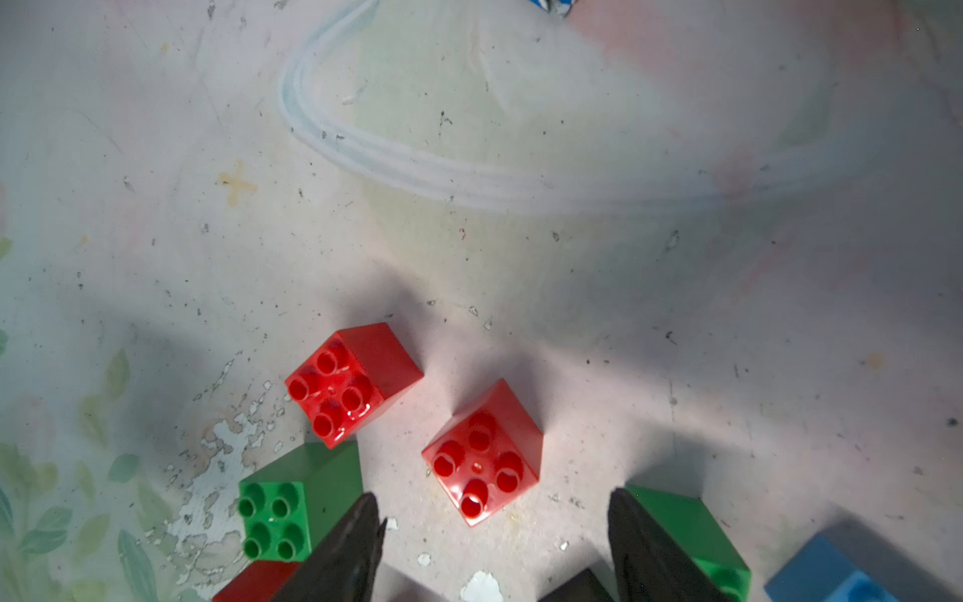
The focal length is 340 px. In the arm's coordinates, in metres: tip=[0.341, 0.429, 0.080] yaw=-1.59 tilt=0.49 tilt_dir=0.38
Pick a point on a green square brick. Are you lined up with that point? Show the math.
Green square brick: pixel (302, 492)
Going straight down, the gripper lands at: (502, 465)
Offset right in the image: about -0.087 m
Offset up in the image: about -0.022 m
Image right, in the arm's axes = (cos(yaw), sin(yaw)) = (cos(-1.59), sin(-1.59)) = (-0.019, -1.000)
Image up, in the arm's axes = (-sin(yaw), cos(yaw)) = (1.000, -0.019)
Move = offset right * image right + offset up * image up = -0.087 * (-0.019, -1.000) + (-0.022) * (1.000, -0.019) = (-0.020, 0.087) m
Goal = tip + move = (0.341, 0.429) + (-0.020, 0.087) = (0.321, 0.516) m
Length of the move = sqrt((-0.020)^2 + 0.087^2) = 0.089 m
Lined up (within 0.02 m)? 0.089 >= 0.02, so no
